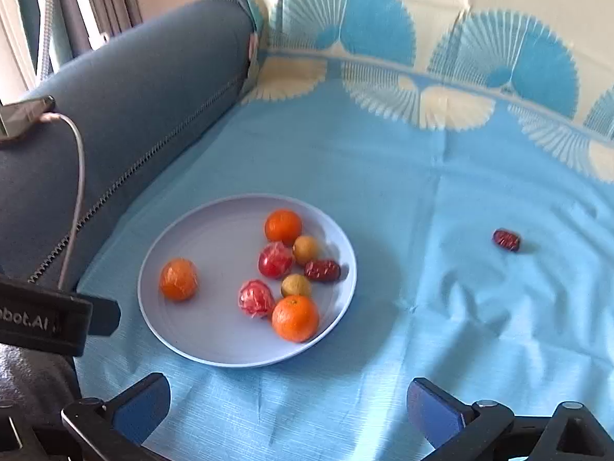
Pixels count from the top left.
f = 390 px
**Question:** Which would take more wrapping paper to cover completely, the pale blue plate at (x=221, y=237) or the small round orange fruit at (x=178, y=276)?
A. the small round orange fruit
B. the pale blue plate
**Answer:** B

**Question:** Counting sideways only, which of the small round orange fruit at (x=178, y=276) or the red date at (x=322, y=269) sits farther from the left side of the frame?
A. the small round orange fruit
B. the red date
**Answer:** B

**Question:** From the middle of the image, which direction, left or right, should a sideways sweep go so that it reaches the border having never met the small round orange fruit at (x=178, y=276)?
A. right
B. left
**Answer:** A

